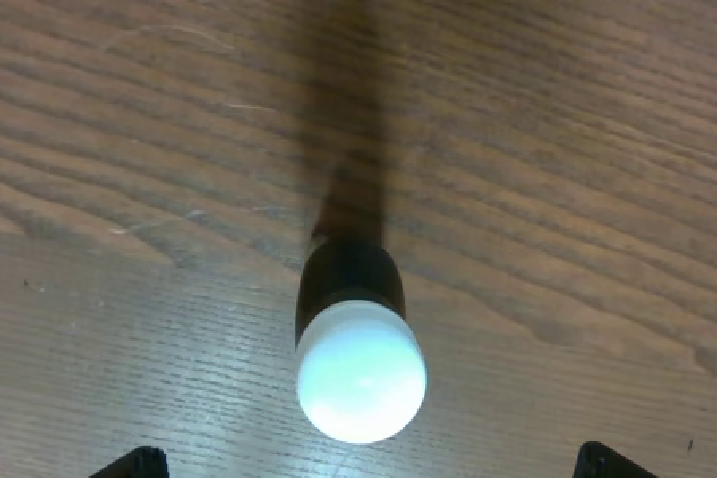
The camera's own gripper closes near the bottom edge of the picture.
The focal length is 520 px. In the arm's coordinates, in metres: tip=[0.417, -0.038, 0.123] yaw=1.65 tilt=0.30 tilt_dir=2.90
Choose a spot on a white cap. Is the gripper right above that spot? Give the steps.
White cap: pixel (360, 356)
Where the gripper would land: (344, 425)
Error right in the image ≈ 0.004 m
Error up in the image ≈ 0.016 m
Image right, in the arm's axes = (cos(yaw), sin(yaw)) = (cos(1.65), sin(1.65)) = (-0.079, 0.997)
Image up, in the arm's axes = (-sin(yaw), cos(yaw)) = (-0.997, -0.079)
Move = error right × image right + error up × image up = 0.004 × (-0.079, 0.997) + 0.016 × (-0.997, -0.079) = (-0.016, 0.003) m
Goal = tip + move = (0.417, -0.038) + (-0.016, 0.003) = (0.401, -0.035) m
Distance to move = √((-0.016)² + 0.003²) = 0.016 m
Lined up (within 0.02 m)? 0.016 < 0.02, so yes
